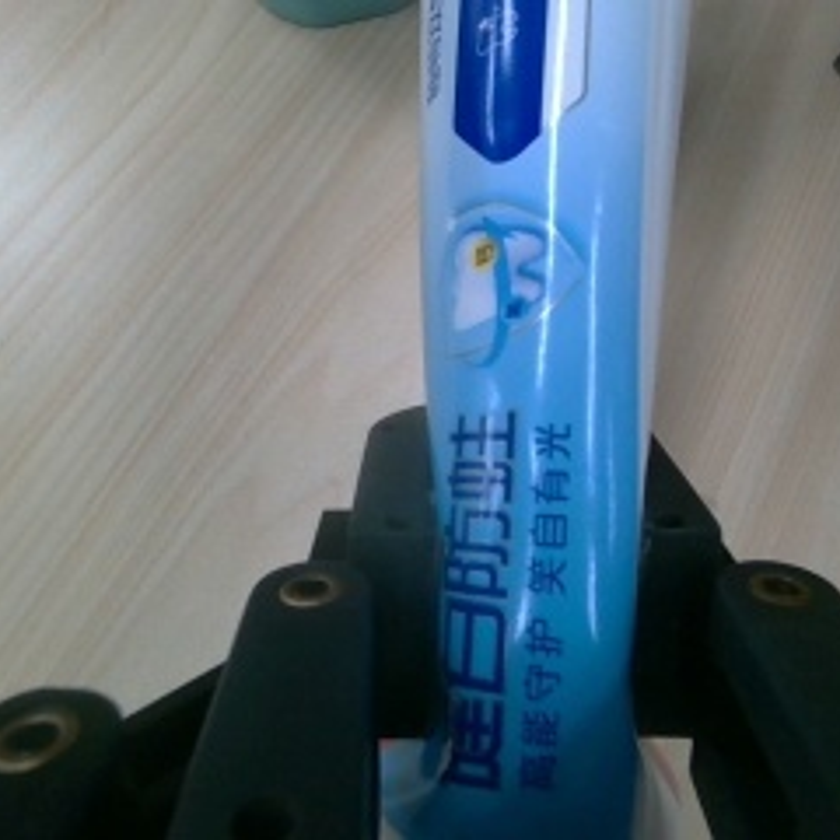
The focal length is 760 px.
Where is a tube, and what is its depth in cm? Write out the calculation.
Pixel: (540, 351)
Edge pixels: (427, 414), (650, 424)
Size in pixels = sqrt((650 - 427)**2 + (424 - 414)**2) = 223 px
True size ~ 2.3 cm
Distance from the camera = focal length * true size / size in pixels = 760 * 2.3 / 223 = 7.8 cm
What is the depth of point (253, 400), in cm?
21.2
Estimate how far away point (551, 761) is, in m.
0.074
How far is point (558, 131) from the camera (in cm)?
7.1
